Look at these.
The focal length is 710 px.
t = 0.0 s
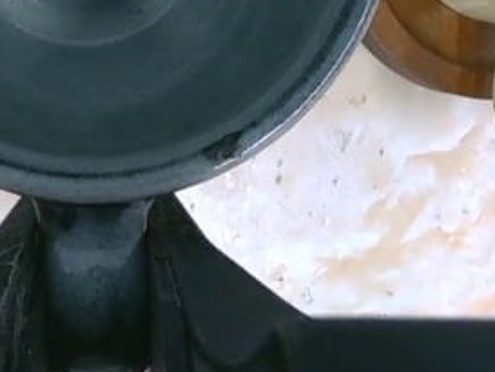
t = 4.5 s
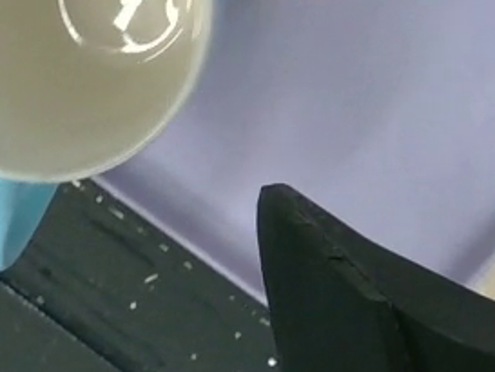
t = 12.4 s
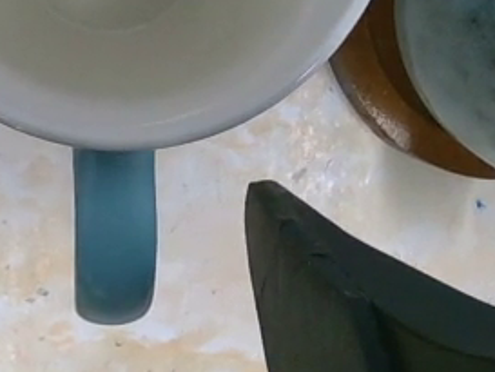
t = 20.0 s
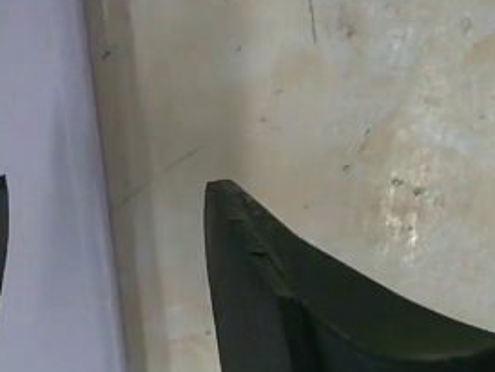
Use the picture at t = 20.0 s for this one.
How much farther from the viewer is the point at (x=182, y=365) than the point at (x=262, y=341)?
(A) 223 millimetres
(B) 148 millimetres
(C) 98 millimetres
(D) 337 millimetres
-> C
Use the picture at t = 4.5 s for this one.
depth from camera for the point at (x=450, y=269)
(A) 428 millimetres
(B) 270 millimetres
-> B
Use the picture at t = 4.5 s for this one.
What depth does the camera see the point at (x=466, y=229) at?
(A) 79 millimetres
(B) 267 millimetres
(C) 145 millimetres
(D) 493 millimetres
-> B
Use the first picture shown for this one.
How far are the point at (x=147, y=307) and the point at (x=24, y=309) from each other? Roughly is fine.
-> 14 millimetres
